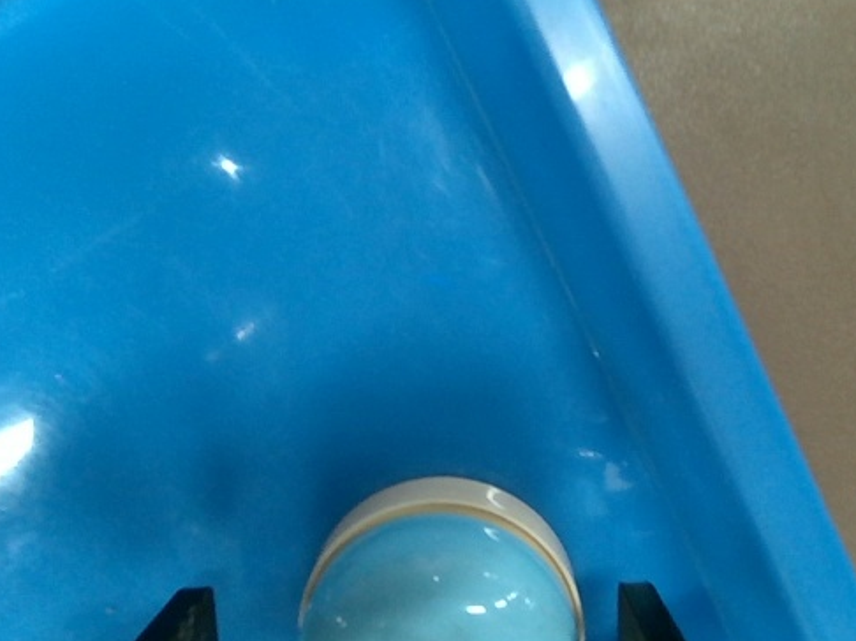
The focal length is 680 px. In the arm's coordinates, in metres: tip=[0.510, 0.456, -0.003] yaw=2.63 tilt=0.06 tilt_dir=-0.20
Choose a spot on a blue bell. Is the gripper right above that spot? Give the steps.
Blue bell: at (441, 631)
Where the gripper would land: (417, 597)
Error right in the picture ≈ 0.009 m
Error up in the picture ≈ 0.013 m, after correcting for the viewing angle (in raw pixels, the point is below the landing spot)
Picture right, in the arm's axes = (cos(yaw), sin(yaw)) = (cos(2.63), sin(2.63)) = (-0.872, 0.490)
Picture up, in the arm's axes = (-sin(yaw), cos(yaw)) = (-0.490, -0.872)
Move = error right * picture right + error up * picture up = 0.009 * (-0.872, 0.490) + 0.013 * (-0.490, -0.872) = (-0.014, -0.007) m
New position = tip + move = (0.510, 0.456) + (-0.014, -0.007) = (0.496, 0.449) m
Length of the move = sqrt((-0.014)^2 + (-0.007)^2) = 0.016 m
Lined up (within 0.02 m)? 0.016 < 0.02, so yes
